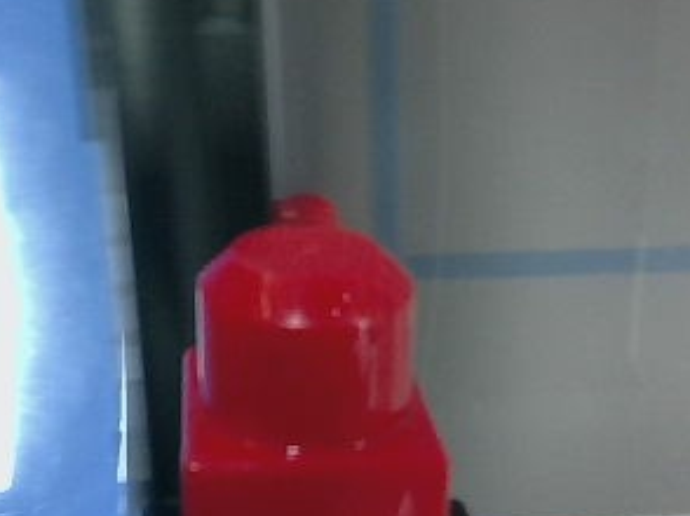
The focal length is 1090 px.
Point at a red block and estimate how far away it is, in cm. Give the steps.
Location: (313, 481)
Opposite edges: (184, 465), (447, 465)
Apparent size = 447 - 184 = 263 px
Real size ≈ 3.1 cm
Distance = focal length × real size / apparent size = 1090 × 3.1 / 263 = 12.8 cm
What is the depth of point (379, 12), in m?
0.384
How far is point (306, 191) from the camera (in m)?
0.395
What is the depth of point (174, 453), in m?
0.227
